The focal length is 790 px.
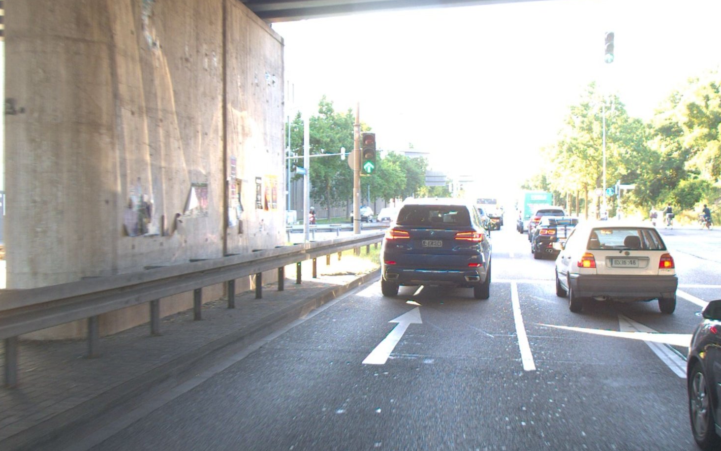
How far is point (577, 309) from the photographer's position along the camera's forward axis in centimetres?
1245

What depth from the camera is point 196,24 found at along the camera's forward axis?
11.3 m

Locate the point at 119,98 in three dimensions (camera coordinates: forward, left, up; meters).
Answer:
(8.96, 2.71, 1.37)

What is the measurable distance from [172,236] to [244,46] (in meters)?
4.36

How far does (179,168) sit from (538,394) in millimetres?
5782

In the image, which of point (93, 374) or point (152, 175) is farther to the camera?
point (152, 175)

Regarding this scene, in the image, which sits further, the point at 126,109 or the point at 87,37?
the point at 126,109

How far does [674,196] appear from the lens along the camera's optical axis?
7092cm

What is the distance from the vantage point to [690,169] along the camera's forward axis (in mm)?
77609

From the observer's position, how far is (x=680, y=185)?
70.8m

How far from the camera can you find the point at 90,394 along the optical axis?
600 centimetres

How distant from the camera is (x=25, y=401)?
5715mm

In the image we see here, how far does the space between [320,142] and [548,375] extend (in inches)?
2653

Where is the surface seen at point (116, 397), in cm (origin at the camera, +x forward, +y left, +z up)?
(598, 181, -122)

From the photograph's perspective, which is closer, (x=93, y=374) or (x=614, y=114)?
(x=93, y=374)

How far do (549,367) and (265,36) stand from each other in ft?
29.6

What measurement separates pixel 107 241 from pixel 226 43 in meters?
4.94

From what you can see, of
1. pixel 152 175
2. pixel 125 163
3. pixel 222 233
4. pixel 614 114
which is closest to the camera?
pixel 125 163

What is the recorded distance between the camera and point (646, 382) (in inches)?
293

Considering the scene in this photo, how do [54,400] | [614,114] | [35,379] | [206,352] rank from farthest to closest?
[614,114] → [206,352] → [35,379] → [54,400]

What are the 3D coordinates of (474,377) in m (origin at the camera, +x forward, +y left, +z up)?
(7.56, -1.08, -1.38)

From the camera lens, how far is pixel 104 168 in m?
8.67

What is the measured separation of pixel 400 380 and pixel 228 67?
6.96 meters
